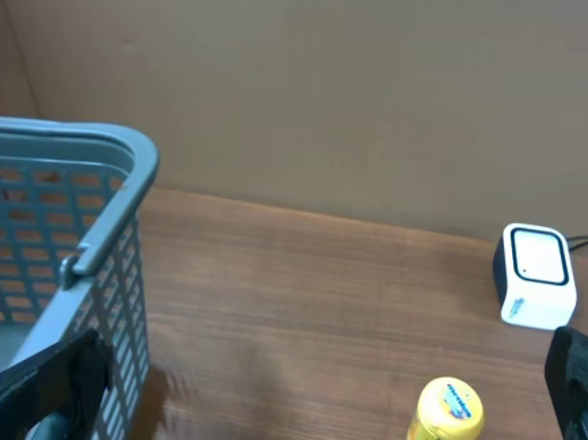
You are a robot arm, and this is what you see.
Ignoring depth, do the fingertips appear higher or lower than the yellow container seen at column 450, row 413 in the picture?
In the picture, the fingertips appear higher than the yellow container seen at column 450, row 413.

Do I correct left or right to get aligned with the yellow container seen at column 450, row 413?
Right, as far as I can tell.

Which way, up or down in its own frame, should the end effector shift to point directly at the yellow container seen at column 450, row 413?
Move the gripper down.

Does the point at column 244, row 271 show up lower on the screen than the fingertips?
No.

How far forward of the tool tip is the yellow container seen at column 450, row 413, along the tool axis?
Around 19.0 cm to go.

